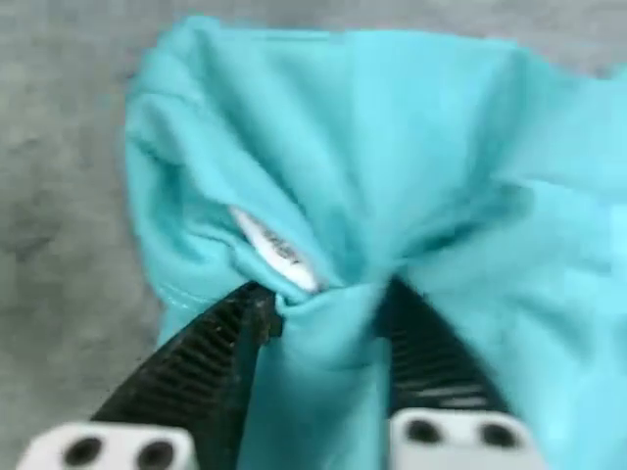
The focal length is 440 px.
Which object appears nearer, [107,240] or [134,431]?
[134,431]

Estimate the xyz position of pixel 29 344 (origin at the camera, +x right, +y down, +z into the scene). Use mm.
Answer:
(-78, 32, 126)

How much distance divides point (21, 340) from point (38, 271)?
0.074ft

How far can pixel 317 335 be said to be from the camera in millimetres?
120

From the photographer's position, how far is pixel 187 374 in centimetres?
9.3

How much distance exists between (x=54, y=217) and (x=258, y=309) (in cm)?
5.7

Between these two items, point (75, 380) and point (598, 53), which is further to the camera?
point (75, 380)

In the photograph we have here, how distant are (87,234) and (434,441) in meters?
0.095

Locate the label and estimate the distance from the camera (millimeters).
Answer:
[275,250], 120 millimeters

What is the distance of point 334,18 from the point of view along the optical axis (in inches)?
4.09

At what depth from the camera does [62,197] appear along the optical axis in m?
0.113

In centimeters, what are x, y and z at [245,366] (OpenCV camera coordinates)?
(-1.5, 3.2, 10.5)

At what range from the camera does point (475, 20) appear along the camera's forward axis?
4.21 inches

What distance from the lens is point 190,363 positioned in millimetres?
96

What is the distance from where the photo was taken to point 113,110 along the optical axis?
4.22 inches

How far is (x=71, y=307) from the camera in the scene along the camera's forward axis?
12.3 cm
